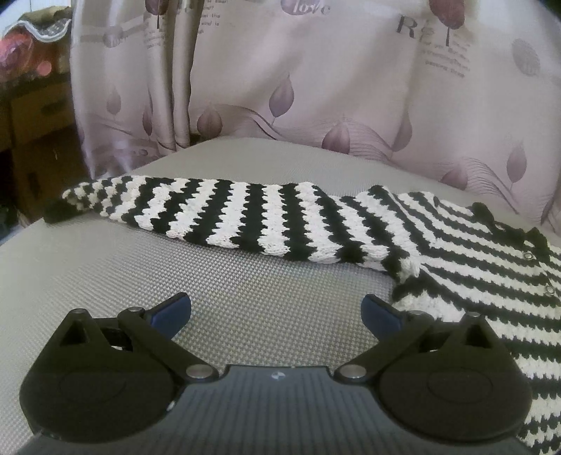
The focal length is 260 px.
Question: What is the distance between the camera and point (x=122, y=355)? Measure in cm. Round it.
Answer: 6

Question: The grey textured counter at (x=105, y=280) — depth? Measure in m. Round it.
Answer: 0.17

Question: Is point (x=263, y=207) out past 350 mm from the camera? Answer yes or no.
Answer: no

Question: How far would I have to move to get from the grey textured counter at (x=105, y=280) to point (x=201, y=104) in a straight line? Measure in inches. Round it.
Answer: 17

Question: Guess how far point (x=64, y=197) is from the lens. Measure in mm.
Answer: 221

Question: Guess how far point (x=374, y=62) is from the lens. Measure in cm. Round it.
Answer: 37

